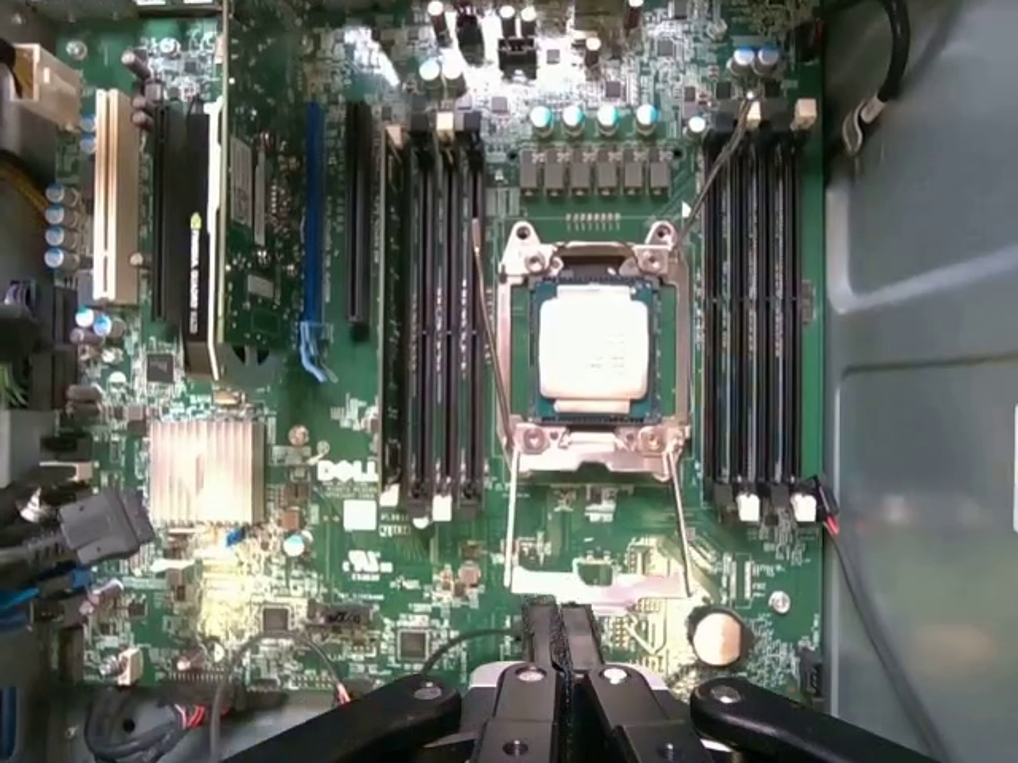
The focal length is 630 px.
[request] Looking at the front of a transparency of this image, is the finned heatsink at (202, 471) on the left or right of the cpu at (594, 347)? Format: JSON
[reply] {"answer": "left"}
[request] If this photo were placed immediately to the right of another photo, would the finned heatsink at (202, 471) be closer to the join than to this photo's outer edge? Format: JSON
[reply] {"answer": "yes"}
